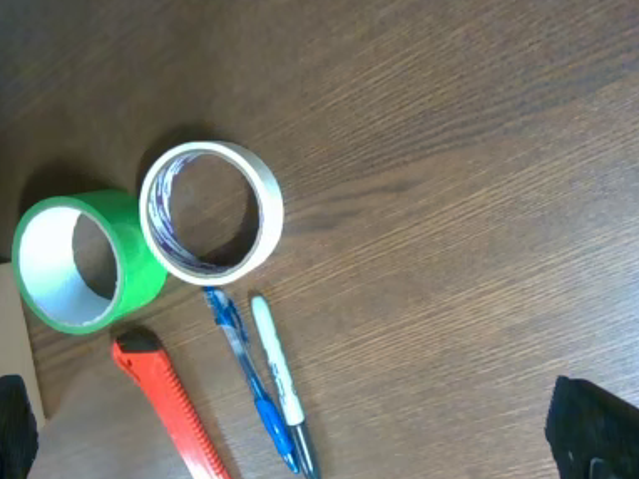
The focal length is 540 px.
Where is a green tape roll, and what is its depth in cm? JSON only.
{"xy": [61, 297], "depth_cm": 37.6}
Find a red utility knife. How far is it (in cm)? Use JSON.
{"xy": [139, 354], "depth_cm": 37.7}
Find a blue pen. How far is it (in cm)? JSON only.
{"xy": [228, 322], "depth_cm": 36.2}
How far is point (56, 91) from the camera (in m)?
0.391
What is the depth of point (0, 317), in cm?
41.1
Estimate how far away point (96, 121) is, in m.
0.383
